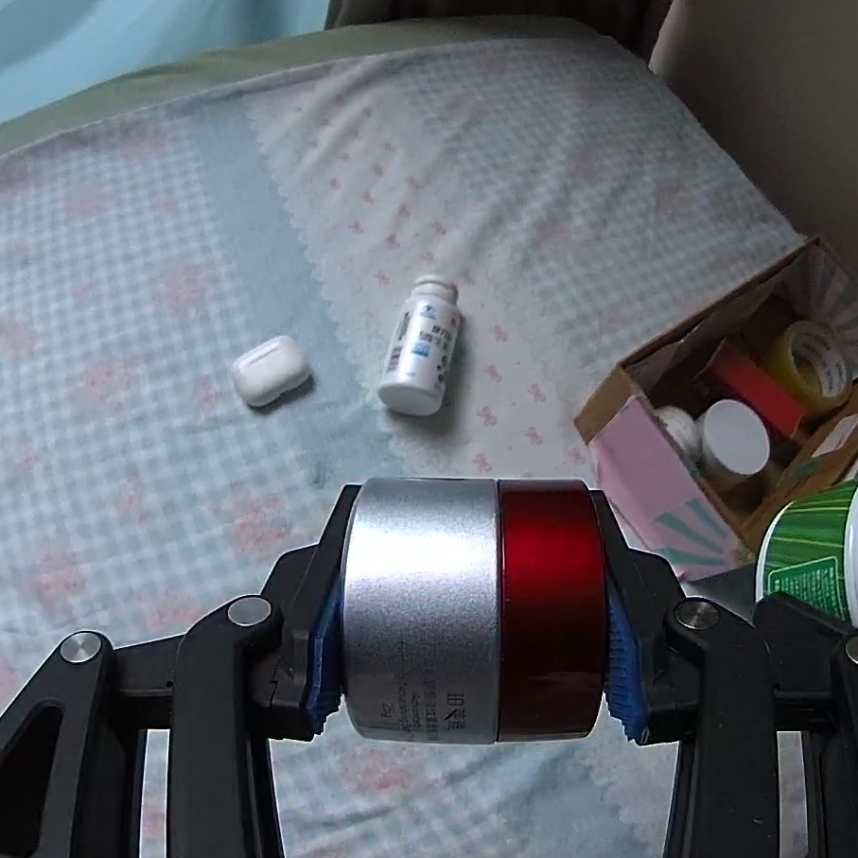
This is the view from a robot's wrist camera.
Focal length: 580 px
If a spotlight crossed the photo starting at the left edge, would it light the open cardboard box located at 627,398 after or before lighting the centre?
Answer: After
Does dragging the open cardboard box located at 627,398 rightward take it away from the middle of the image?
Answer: Yes
